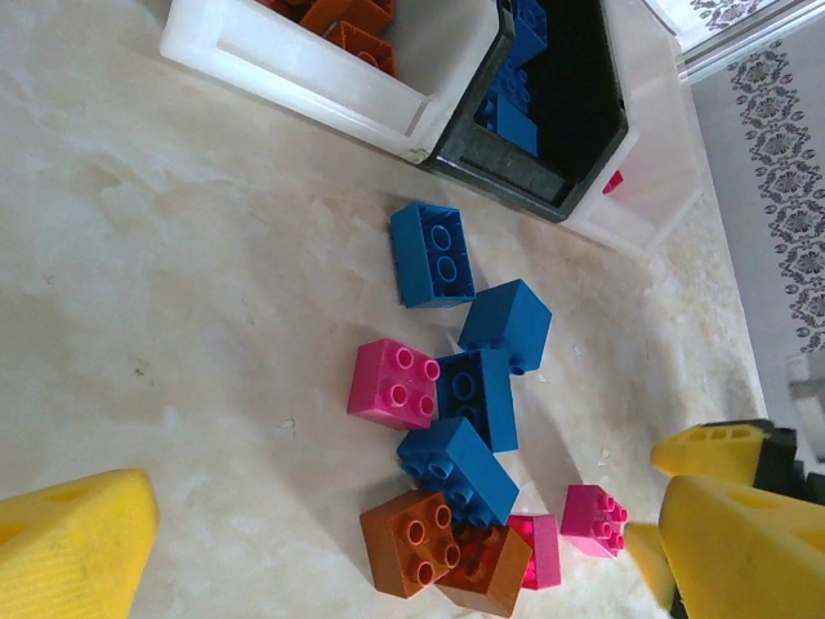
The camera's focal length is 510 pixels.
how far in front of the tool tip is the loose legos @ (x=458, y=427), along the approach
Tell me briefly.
It's 10.3cm.
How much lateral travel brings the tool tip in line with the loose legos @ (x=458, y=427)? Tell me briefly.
About 2.1cm to the right, I think.
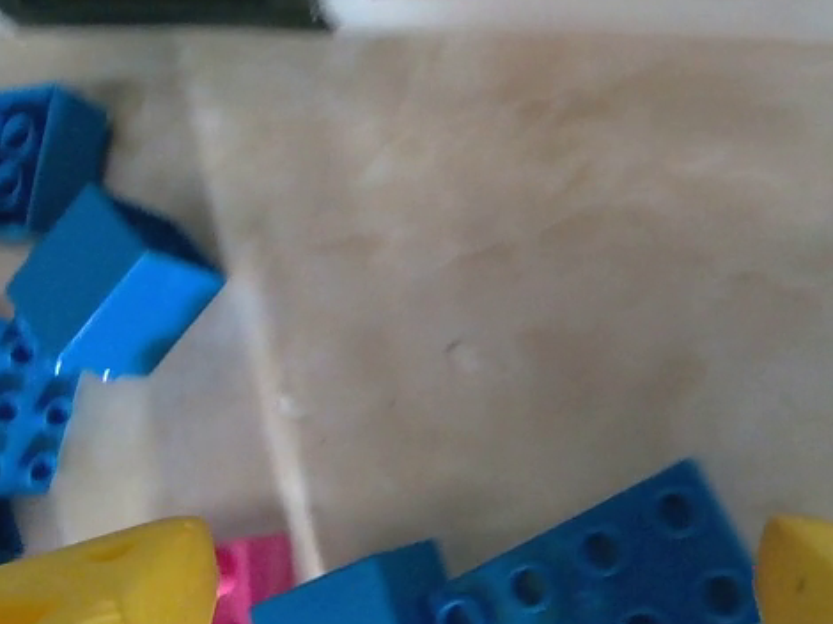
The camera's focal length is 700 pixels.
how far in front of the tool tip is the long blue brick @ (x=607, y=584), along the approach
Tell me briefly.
It's 2.6cm.
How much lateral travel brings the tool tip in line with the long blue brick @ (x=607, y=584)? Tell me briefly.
About 2.3cm to the right, I think.
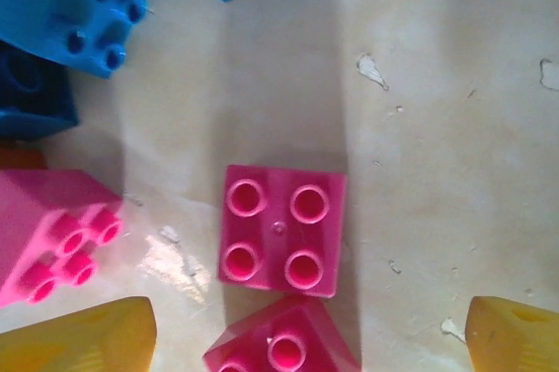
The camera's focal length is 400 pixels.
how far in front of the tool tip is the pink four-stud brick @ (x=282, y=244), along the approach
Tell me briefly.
It's 1.4cm.
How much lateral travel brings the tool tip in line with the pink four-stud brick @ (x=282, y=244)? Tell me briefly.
About 0.7cm to the left, I think.
